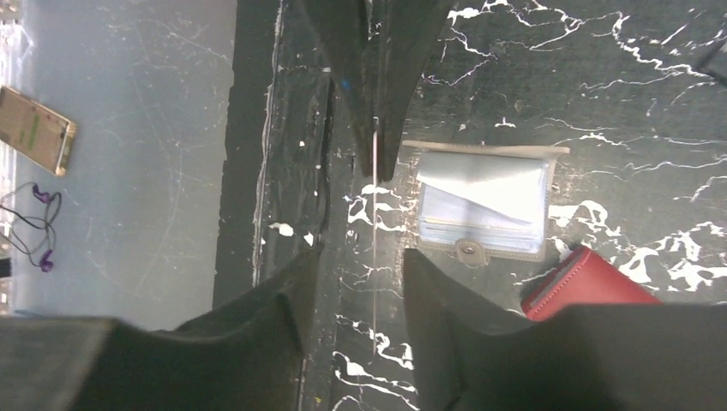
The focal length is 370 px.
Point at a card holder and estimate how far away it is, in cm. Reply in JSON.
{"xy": [485, 183], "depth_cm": 28.3}
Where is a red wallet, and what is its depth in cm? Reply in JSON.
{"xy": [584, 282], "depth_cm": 26.3}
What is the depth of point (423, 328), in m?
0.096
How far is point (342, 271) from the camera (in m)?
0.368
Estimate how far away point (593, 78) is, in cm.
28.5
